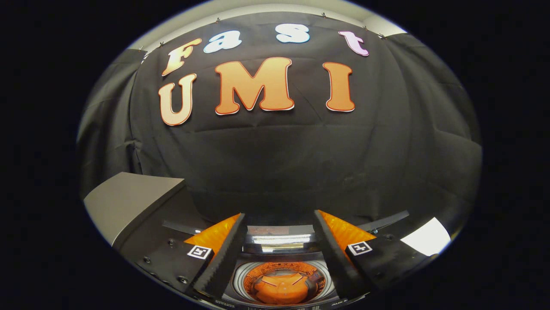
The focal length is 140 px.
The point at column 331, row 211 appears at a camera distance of 80.6 centimeters.
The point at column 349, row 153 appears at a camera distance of 68.0 centimeters.
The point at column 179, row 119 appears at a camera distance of 60.3 centimeters.
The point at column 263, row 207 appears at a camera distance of 76.6 centimeters.
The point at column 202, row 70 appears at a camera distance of 51.3 centimeters.
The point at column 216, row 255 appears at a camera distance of 6.5 centimeters.
